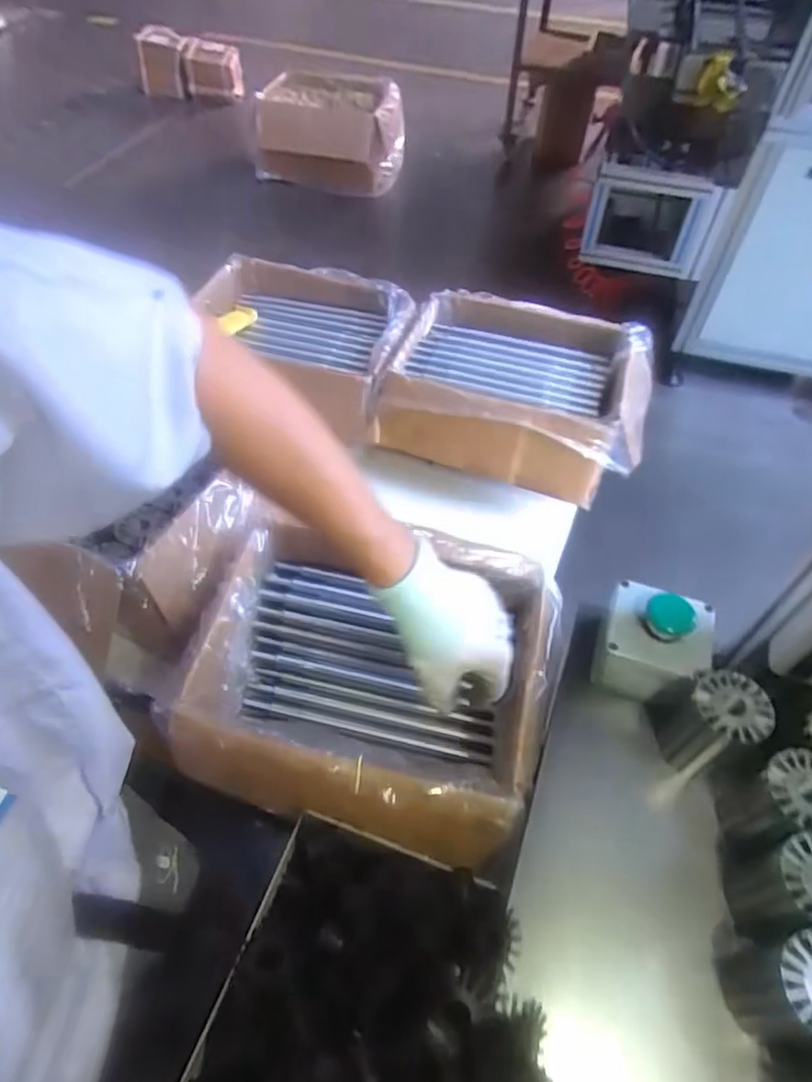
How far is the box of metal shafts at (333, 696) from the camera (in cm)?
56.7
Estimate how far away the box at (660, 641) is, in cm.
51.5
